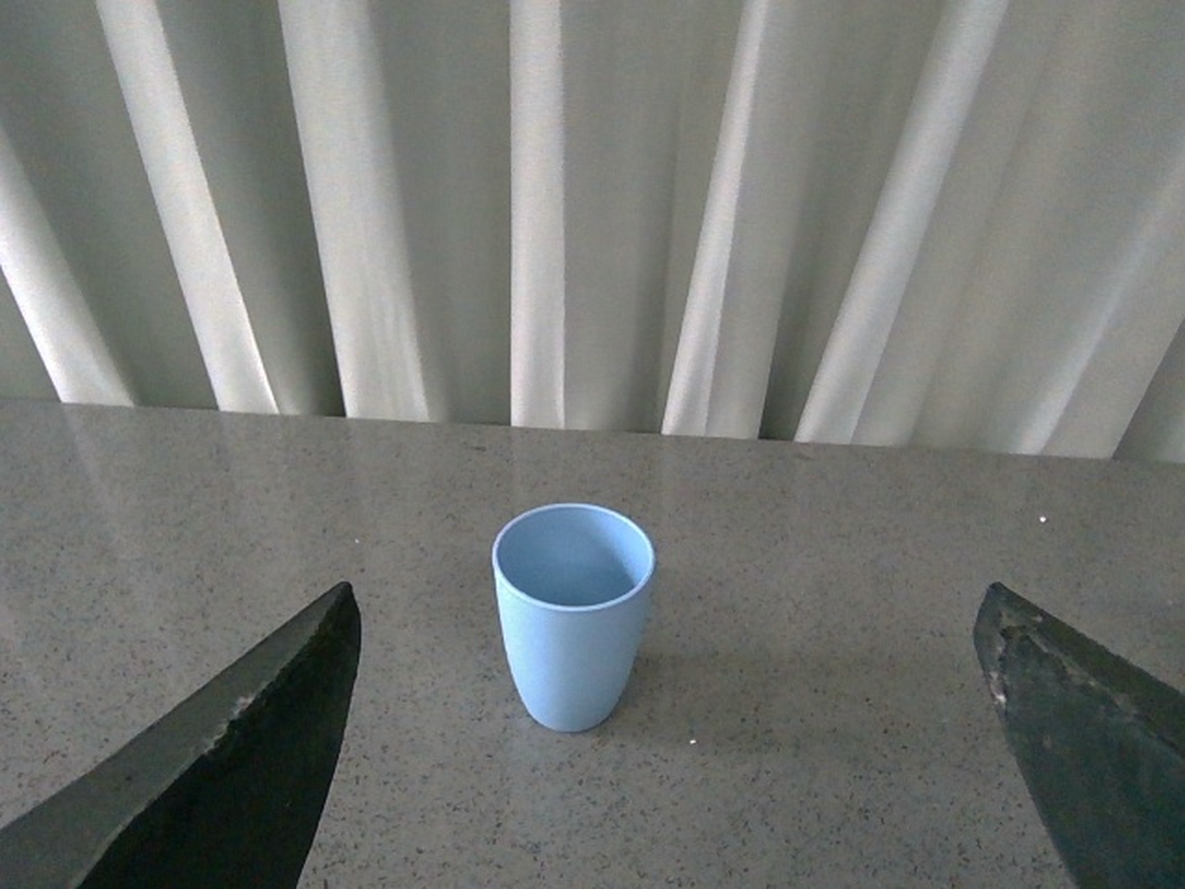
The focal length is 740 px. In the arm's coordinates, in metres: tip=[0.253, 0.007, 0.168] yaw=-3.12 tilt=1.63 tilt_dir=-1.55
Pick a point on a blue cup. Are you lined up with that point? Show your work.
Blue cup: at (574, 615)
Spot straight below the gripper: below the picture
Offset right in the picture ≈ -0.012 m
Offset up in the picture ≈ 0.179 m
Picture right, in the arm's axes = (cos(yaw), sin(yaw)) = (cos(-3.12), sin(-3.12)) = (-1.000, -0.022)
Picture up, in the arm's axes = (-sin(yaw), cos(yaw)) = (0.022, -1.000)
Move = offset right × picture right + offset up × picture up = -0.012 × (-1.000, -0.022) + 0.179 × (0.022, -1.000) = (0.016, -0.179) m
Target = tip + move = (0.253, 0.007) + (0.016, -0.179) = (0.269, -0.172) m
Length of the move = √(0.016² + (-0.179)²) = 0.180 m
Lined up (within 0.02 m)? 0.180 ≥ 0.02, so no
